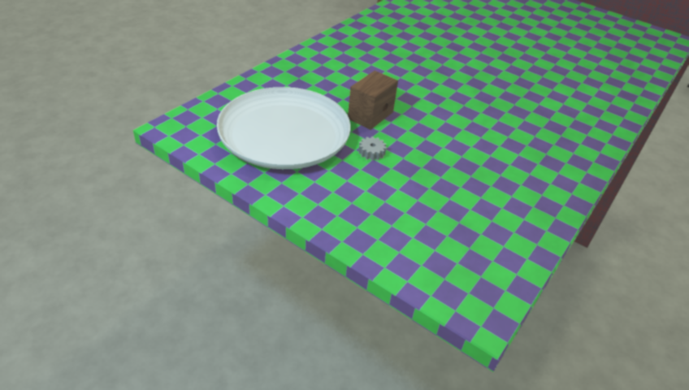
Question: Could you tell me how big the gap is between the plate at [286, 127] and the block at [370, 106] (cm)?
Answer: 1.3

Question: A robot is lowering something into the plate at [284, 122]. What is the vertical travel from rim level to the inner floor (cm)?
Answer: 2.2

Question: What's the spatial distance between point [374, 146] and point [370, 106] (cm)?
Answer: 7.7

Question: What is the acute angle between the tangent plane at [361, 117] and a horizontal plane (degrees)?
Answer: 90

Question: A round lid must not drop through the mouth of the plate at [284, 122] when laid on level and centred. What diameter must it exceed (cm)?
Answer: 21.3

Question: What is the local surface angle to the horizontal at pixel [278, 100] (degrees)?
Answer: 30

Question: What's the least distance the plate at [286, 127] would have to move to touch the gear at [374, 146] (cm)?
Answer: 2.0

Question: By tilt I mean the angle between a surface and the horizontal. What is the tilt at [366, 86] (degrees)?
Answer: 0

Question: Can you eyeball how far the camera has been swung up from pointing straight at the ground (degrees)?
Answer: 48

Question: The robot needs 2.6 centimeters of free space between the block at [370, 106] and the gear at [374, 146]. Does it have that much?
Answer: yes

